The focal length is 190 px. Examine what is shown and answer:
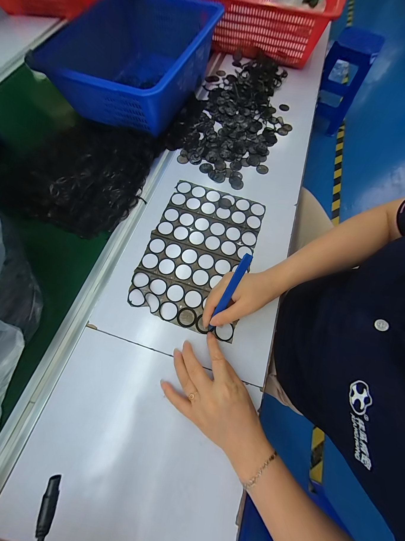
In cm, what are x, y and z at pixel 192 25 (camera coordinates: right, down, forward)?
(-2.5, -63.2, 49.4)

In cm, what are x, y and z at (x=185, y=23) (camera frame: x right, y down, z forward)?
(-4.4, -64.0, 49.8)

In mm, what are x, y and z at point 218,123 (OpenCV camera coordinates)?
(41, -372, 485)

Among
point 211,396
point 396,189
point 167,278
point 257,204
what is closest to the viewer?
point 211,396

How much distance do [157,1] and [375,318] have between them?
848 millimetres

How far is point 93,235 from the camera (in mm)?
384

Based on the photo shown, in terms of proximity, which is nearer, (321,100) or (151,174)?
(151,174)

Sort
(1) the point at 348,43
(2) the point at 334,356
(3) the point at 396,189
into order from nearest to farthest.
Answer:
(2) the point at 334,356 → (1) the point at 348,43 → (3) the point at 396,189

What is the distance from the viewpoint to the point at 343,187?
4.575 feet

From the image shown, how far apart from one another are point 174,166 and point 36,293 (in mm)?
372

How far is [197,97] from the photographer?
51.9cm

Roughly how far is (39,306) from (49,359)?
90 mm

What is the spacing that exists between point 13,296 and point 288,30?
85.9 cm

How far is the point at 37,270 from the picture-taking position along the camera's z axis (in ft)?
1.270

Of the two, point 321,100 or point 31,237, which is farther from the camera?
point 321,100

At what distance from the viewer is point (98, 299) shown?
0.330 m

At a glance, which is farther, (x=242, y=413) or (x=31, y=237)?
(x=31, y=237)

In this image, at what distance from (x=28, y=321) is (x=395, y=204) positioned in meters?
0.604

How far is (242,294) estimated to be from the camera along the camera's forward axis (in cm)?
27.1

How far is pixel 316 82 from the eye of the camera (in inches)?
22.23

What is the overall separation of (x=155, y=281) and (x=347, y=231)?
0.322m

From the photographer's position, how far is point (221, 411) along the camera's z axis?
235mm

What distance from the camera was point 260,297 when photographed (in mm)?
273
